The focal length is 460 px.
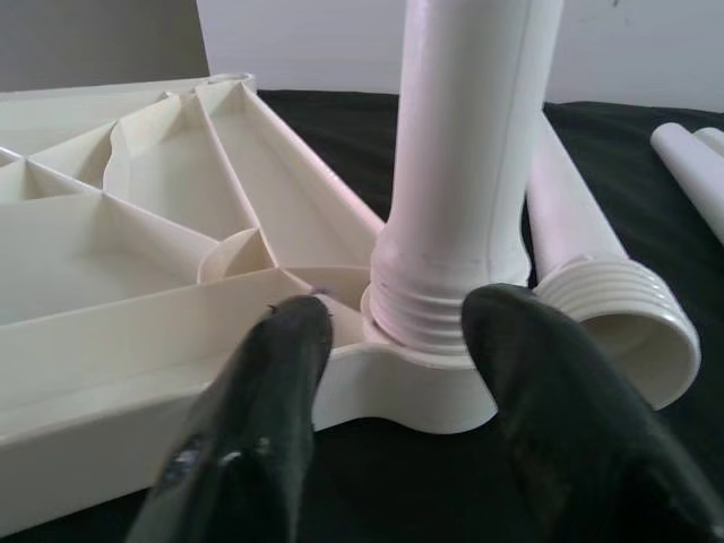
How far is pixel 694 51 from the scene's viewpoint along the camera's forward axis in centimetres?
41.6

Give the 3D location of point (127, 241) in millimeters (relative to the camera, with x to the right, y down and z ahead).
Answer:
(-110, -11, 215)

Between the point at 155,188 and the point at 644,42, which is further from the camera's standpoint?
the point at 644,42

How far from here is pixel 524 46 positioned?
9.3cm

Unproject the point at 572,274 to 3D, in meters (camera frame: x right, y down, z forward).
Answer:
(0.064, 0.003, 0.137)

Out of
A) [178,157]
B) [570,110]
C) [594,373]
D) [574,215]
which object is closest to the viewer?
[594,373]

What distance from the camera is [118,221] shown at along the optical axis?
21.9cm

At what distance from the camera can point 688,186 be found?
287mm

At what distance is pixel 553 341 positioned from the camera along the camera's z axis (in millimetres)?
73

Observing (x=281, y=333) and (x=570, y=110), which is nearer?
(x=281, y=333)

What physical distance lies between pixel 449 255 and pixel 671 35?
1.469 ft

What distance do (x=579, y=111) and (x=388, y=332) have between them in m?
0.42

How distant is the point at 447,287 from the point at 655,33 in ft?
1.47

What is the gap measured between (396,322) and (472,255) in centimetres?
2.9

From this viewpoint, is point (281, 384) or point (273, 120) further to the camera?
point (273, 120)

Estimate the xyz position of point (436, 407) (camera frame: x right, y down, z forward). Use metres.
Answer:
(0.021, 0.040, 0.127)

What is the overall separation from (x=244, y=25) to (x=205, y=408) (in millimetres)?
574

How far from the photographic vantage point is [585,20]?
43.3 cm

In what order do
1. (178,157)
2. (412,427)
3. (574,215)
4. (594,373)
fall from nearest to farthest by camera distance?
(594,373) → (412,427) → (574,215) → (178,157)

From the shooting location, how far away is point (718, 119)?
0.43 m

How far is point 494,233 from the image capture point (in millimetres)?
116

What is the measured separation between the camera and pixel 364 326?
13.4cm

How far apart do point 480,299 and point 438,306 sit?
28 millimetres
